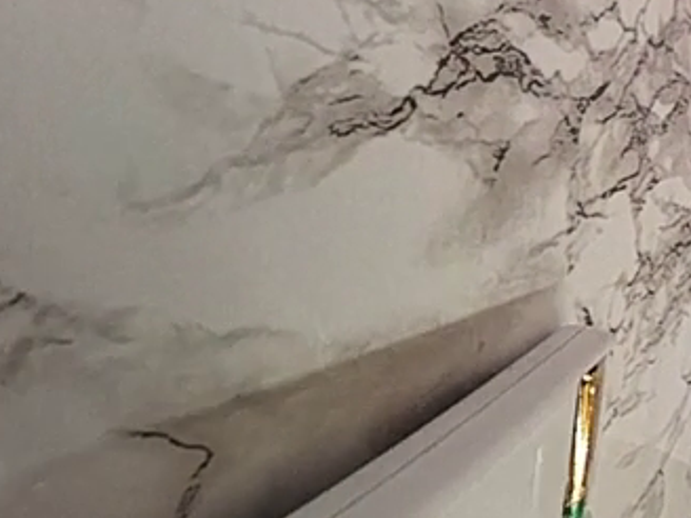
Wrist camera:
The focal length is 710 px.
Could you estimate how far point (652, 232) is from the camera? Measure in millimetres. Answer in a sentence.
Measured from the camera, point (652, 232) is 212 mm away.
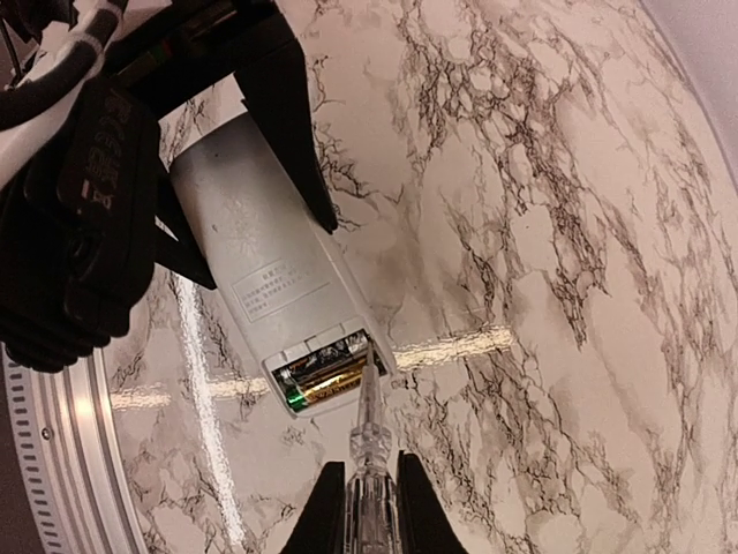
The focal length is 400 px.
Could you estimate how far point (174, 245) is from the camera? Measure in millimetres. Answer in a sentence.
Measured from the camera, point (174, 245) is 146 mm away.
